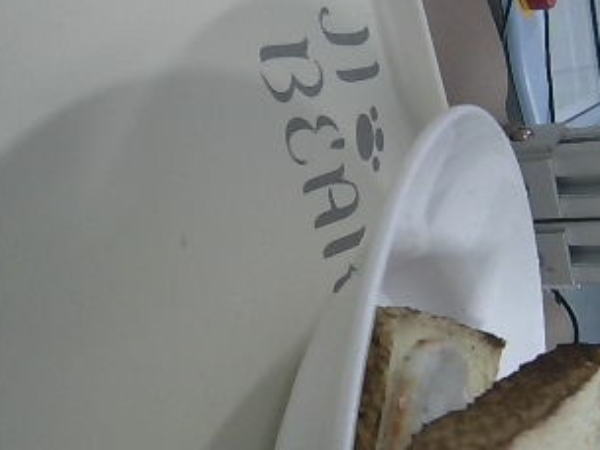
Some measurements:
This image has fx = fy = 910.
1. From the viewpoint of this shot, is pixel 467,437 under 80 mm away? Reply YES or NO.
NO
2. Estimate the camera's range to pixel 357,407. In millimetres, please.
Pixel 357,407 sits about 171 mm away.
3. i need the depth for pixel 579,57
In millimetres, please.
I'd estimate 733 mm.
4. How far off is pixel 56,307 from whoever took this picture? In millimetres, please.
I'd say 178 mm.
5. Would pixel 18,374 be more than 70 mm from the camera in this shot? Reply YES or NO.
YES
